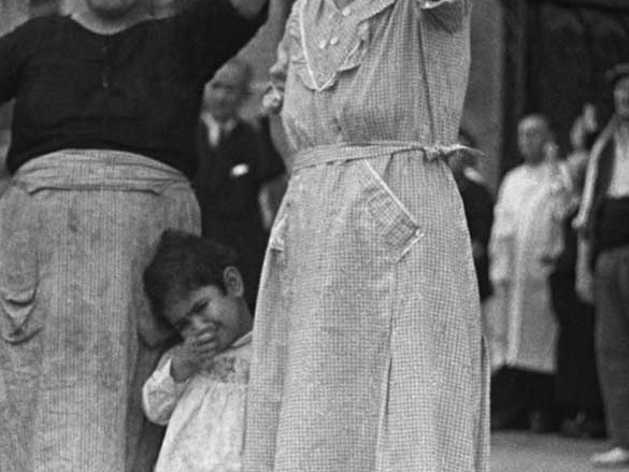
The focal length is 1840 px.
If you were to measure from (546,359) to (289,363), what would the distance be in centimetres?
732

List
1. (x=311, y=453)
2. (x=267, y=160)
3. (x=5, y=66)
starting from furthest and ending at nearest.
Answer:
(x=267, y=160), (x=5, y=66), (x=311, y=453)

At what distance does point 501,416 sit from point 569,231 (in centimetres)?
133

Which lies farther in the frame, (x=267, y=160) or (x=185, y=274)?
(x=267, y=160)

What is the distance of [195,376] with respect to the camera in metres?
4.03

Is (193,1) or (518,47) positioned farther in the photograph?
(518,47)

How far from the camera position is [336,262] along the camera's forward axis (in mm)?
3581

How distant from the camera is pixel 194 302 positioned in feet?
13.1

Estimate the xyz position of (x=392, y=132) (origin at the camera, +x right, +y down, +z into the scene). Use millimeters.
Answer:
(153, -202, 3614)

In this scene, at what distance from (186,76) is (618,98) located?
5.12 m

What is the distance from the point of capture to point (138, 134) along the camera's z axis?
4.09 meters

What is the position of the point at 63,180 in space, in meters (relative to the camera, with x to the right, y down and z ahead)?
(-0.56, -0.12, 4.07)

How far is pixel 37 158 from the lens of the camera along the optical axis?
163 inches

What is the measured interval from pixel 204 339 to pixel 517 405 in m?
7.34

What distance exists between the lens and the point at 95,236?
4056 mm

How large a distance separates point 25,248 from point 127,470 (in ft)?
1.78

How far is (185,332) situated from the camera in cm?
403

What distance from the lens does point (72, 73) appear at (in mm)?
4110

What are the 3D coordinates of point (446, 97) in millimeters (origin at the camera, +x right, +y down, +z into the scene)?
(262, -276, 3673)

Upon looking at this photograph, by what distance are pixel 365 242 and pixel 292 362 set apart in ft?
0.90

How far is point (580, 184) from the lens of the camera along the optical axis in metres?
10.9

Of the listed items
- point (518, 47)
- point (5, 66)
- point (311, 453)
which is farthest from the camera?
point (518, 47)

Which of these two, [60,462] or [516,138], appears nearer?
[60,462]
